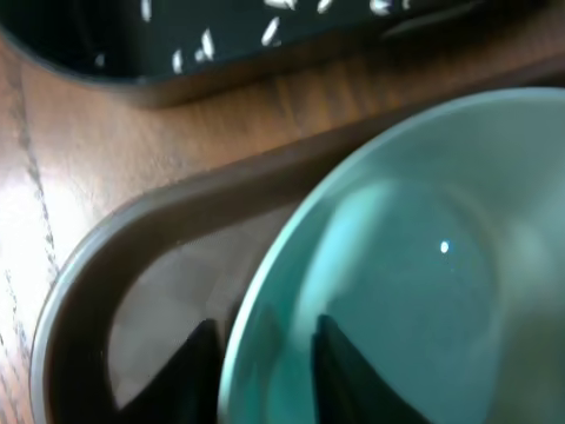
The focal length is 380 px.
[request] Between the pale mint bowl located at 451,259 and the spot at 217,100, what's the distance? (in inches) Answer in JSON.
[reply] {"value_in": 3.2}
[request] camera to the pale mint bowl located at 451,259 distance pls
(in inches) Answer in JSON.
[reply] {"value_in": 4.4}
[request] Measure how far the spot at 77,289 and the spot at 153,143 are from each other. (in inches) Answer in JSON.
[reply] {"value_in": 1.7}
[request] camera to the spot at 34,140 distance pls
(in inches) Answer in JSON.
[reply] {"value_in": 4.0}
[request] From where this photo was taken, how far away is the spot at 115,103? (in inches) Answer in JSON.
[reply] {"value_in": 4.1}
